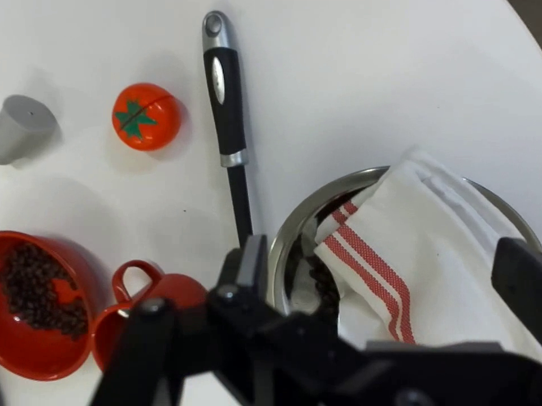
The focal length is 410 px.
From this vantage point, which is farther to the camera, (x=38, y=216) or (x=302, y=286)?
(x=38, y=216)

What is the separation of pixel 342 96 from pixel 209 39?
0.120 m

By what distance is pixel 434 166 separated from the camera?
24.7 centimetres

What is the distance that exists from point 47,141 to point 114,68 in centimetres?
11.2

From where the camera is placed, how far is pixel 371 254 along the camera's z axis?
28.7 centimetres

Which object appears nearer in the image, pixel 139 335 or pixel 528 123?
pixel 139 335

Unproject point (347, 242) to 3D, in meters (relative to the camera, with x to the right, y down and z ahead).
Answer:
(0.055, 0.028, 0.294)

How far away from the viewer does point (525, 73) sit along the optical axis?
29.4 cm

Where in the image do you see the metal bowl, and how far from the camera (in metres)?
[291, 225], 0.304 metres

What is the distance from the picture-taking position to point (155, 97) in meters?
0.356

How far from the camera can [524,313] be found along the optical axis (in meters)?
0.134

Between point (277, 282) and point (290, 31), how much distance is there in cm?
20.5

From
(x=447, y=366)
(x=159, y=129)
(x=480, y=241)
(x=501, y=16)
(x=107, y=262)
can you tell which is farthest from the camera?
(x=107, y=262)

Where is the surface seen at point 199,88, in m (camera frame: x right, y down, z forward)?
(-0.065, -0.104, 0.382)

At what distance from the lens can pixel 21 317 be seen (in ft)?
1.599

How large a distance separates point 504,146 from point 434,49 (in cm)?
9.3

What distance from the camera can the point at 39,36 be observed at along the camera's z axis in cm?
41.9

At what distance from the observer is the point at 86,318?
0.468 metres
